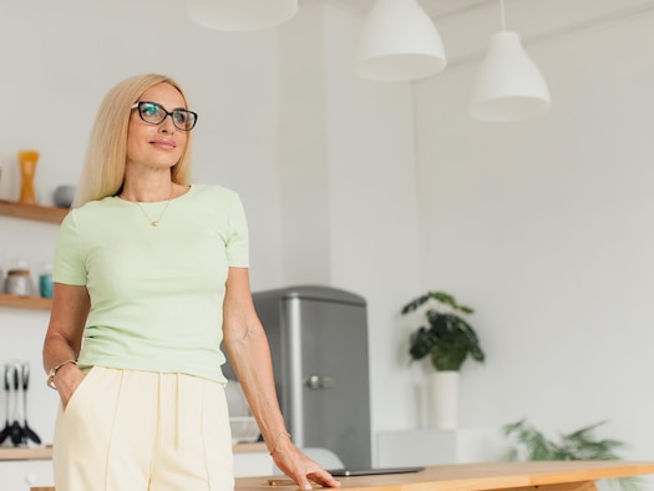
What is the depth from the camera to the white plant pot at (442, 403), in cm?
534.8
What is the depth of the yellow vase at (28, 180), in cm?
424.6
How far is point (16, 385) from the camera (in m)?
4.107
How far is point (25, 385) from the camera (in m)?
4.141
